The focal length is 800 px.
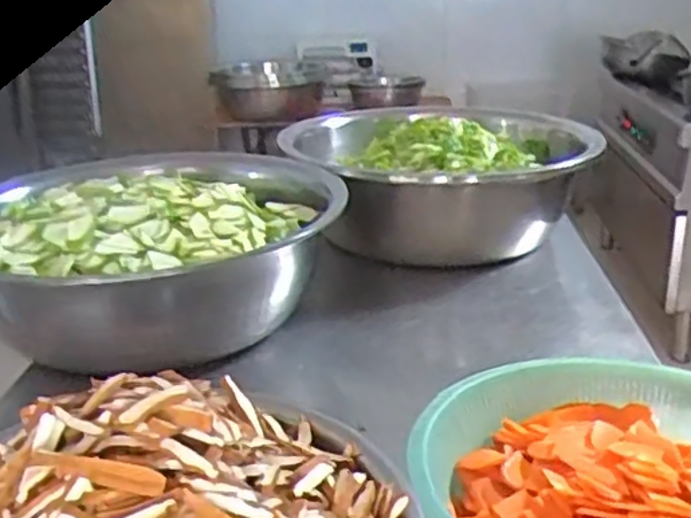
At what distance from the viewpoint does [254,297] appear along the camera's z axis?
95.5cm

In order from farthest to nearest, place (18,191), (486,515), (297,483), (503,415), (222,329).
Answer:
(18,191)
(222,329)
(503,415)
(486,515)
(297,483)

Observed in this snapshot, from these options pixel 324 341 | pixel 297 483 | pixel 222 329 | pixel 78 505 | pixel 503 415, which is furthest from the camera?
pixel 324 341

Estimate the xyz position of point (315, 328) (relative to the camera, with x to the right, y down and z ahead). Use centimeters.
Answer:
(-4.1, 9.5, 109.8)

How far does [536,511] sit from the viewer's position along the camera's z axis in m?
0.60

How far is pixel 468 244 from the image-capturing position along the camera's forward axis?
1317 millimetres

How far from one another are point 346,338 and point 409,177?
0.29m

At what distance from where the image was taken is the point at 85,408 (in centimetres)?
49.3

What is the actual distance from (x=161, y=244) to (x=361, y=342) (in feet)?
0.99

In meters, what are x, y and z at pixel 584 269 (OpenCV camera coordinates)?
(0.377, 0.016, 1.279)

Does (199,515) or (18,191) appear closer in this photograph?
(199,515)

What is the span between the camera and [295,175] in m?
1.27

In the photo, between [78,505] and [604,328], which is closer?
[78,505]

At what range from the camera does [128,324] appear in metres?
0.88

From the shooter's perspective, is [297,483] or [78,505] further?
[297,483]

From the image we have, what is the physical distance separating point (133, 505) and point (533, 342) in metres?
0.74

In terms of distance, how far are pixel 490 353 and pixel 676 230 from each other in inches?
68.41

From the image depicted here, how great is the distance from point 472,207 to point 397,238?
13.1 centimetres

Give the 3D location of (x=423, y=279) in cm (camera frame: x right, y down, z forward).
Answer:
(13.0, 3.5, 134.7)

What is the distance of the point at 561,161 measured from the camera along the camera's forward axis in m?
1.23

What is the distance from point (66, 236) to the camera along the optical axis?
94.8 centimetres

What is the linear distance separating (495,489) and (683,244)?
7.178 feet

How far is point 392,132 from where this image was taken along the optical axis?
1428mm
